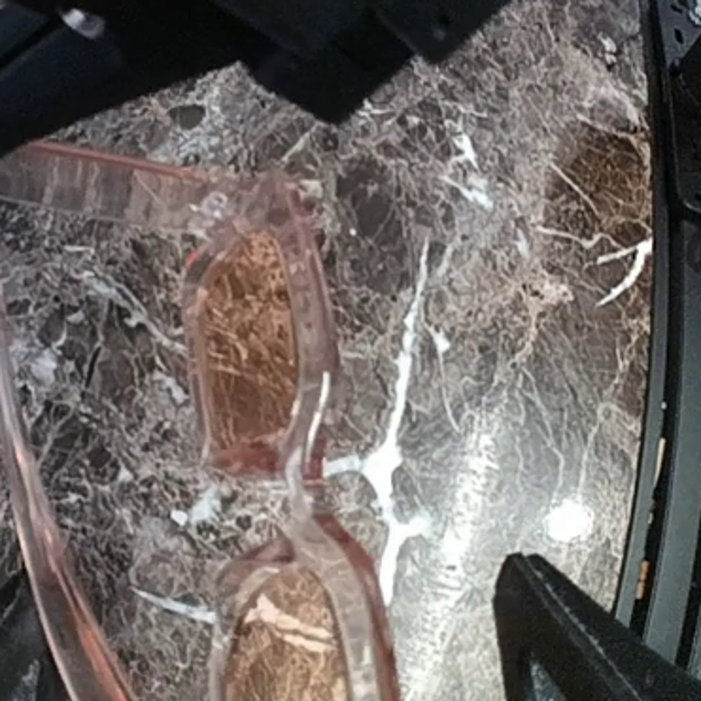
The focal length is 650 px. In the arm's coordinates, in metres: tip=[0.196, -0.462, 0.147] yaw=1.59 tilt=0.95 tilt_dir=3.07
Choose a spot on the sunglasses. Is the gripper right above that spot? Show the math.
Sunglasses: pixel (250, 350)
Where the gripper would land: (238, 598)
Offset right in the image ~ 0.005 m
Offset up in the image ~ 0.093 m
Image right, in the arm's axes = (cos(yaw), sin(yaw)) = (cos(1.59), sin(1.59)) = (-0.019, 1.000)
Image up, in the arm's axes = (-sin(yaw), cos(yaw)) = (-1.000, -0.019)
Move = offset right * image right + offset up * image up = 0.005 * (-0.019, 1.000) + 0.093 * (-1.000, -0.019) = (-0.093, 0.003) m
Target = tip + move = (0.196, -0.462) + (-0.093, 0.003) = (0.103, -0.459) m
Distance to move = sqrt((-0.093)**2 + 0.003**2) = 0.093 m
Lined up (within 0.02 m)? 0.093 >= 0.02, so no
